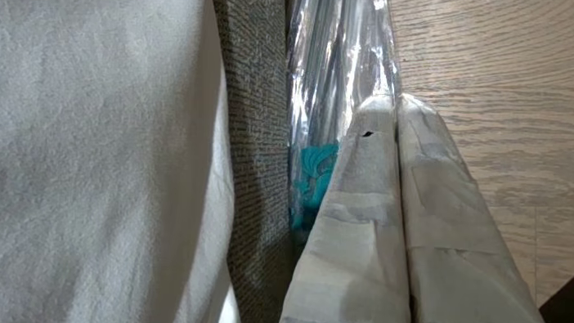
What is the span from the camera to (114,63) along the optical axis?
0.660 feet

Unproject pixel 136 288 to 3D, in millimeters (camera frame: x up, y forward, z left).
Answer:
(-49, 215, 58)

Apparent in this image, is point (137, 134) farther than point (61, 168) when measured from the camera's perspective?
Yes

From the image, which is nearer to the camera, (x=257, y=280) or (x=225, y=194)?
(x=225, y=194)

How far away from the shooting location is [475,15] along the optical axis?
58.9cm

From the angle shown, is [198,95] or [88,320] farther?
[198,95]

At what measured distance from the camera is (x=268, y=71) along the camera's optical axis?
0.422m

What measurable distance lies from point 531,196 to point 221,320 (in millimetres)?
434

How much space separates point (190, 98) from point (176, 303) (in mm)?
93

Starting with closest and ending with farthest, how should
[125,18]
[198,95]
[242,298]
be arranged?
1. [125,18]
2. [198,95]
3. [242,298]

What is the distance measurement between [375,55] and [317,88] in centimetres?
7.5

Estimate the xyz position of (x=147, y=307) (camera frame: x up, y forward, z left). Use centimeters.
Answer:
(-5.9, 22.3, 5.5)

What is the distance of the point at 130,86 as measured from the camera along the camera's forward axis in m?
0.208

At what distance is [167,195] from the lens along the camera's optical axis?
23.2 centimetres

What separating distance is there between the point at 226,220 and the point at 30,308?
0.124 m

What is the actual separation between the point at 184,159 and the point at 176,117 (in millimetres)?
20

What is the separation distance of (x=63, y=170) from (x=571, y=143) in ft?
1.856

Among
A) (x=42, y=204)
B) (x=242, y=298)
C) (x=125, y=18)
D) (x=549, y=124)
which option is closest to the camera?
(x=42, y=204)

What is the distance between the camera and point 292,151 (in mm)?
580

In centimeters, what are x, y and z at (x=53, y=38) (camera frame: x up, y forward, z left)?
(4.0, 17.7, 7.4)

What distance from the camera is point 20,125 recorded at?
0.545 feet

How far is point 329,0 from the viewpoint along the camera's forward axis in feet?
1.926

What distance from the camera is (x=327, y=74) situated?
0.588 m
